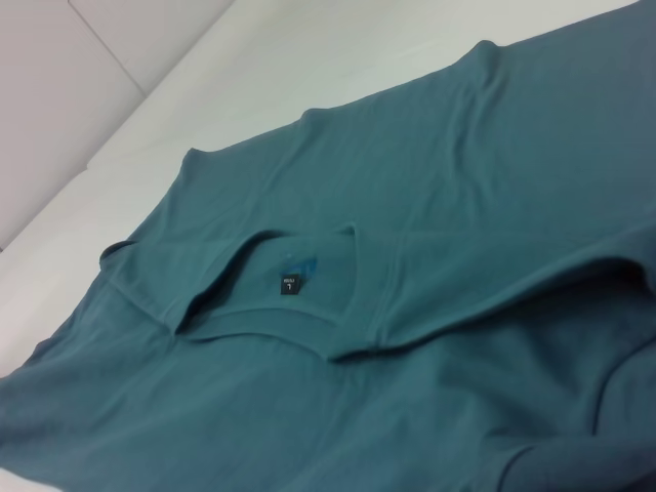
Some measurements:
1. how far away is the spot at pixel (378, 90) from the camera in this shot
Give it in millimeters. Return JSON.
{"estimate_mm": 588}
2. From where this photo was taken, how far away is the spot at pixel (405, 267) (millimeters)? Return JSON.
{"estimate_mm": 373}
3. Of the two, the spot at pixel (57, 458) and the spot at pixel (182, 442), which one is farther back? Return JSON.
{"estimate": "spot at pixel (57, 458)"}
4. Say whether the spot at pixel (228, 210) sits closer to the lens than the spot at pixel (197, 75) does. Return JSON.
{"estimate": true}
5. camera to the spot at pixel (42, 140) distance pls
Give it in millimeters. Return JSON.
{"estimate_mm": 998}
